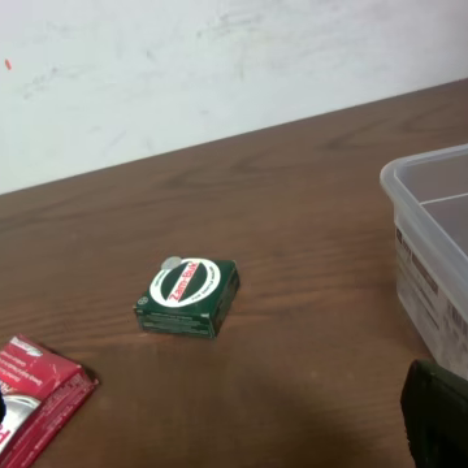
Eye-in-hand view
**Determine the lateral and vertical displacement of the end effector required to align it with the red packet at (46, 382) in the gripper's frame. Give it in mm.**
92 millimetres to the left, 132 millimetres down

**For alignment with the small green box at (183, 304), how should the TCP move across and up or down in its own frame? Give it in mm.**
5 millimetres to the left, 110 millimetres down

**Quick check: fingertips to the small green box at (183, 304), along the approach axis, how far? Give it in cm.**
18.5 centimetres

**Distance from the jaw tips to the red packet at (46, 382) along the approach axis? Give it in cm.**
12.9 centimetres

